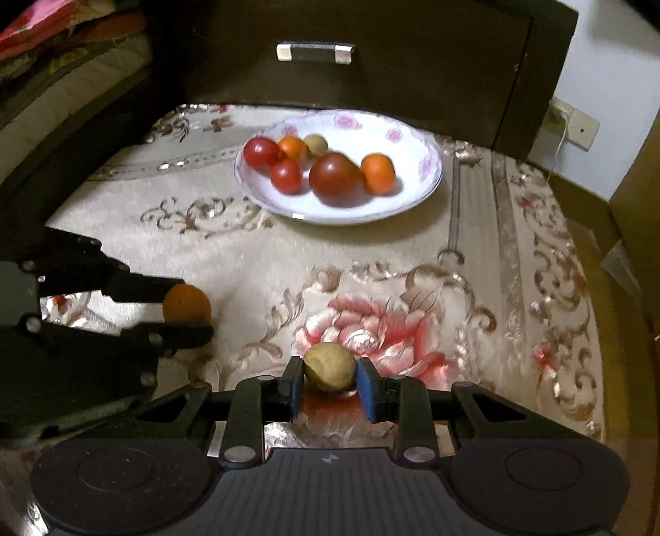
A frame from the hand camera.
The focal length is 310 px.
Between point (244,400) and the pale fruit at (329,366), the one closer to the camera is point (244,400).
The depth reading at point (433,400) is 3.4 inches.
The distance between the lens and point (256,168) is 9.5 inches.
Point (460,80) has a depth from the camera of 9.9 inches.
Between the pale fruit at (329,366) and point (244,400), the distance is 2.3 inches.
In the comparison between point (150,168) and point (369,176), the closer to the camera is point (369,176).
